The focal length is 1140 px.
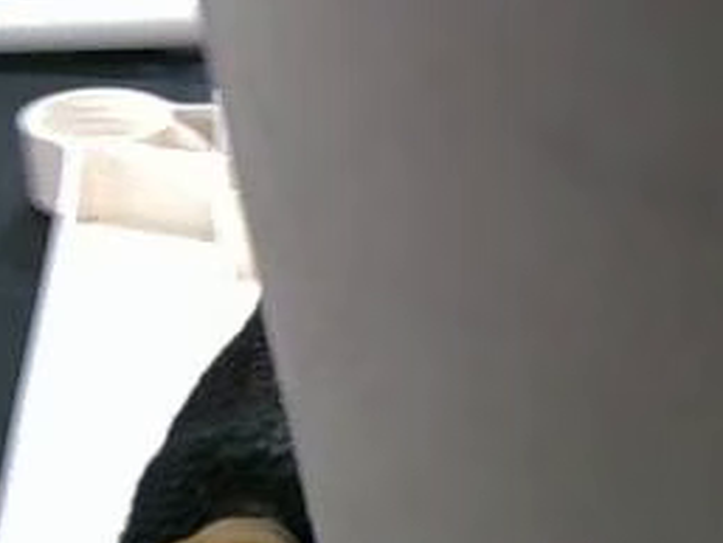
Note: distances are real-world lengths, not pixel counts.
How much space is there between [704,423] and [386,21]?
23 millimetres

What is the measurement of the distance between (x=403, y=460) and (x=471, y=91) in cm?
2.2

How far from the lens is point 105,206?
0.433 m

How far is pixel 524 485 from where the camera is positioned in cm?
5.6

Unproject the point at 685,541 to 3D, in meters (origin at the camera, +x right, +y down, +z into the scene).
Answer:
(0.015, 0.013, 0.055)

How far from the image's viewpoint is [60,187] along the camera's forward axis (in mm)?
456

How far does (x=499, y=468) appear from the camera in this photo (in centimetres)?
5.6

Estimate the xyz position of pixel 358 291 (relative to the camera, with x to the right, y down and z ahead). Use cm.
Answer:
(0.0, 0.1, 5.6)

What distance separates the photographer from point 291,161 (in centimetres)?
5.5

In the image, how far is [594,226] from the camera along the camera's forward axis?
0.047 metres

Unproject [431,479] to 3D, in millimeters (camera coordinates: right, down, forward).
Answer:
(4, 10, 59)

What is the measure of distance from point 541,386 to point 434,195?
10mm

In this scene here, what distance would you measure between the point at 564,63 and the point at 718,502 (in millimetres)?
23

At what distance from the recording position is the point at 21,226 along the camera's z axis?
0.468m

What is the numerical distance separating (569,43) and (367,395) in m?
0.023

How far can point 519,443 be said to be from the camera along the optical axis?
0.180 ft

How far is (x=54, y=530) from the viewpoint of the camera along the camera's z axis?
29.3 cm
